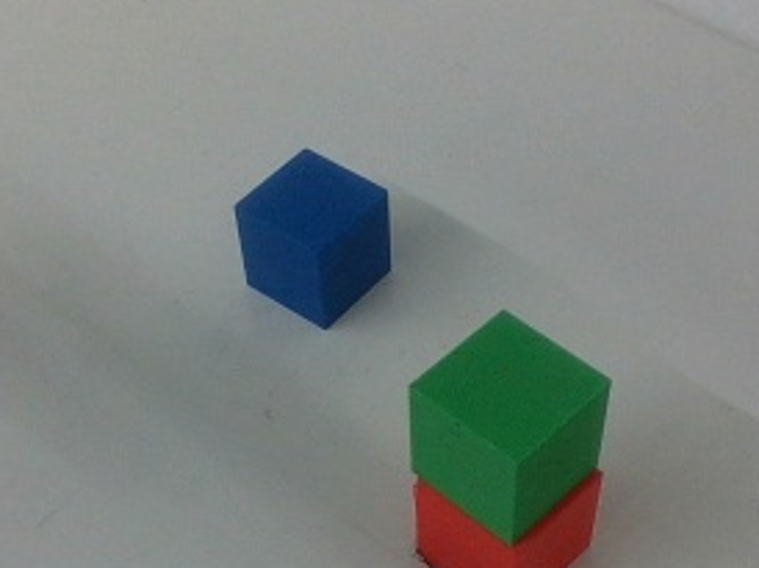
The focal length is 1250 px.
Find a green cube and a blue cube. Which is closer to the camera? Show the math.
Green cube: at (513, 397), depth ≈ 42.1 cm
Blue cube: at (314, 236), depth ≈ 54.7 cm
Comparison: 42.1 < 54.7
Closer: green cube
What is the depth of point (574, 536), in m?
0.484
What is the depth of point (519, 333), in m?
0.437
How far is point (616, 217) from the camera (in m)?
0.630
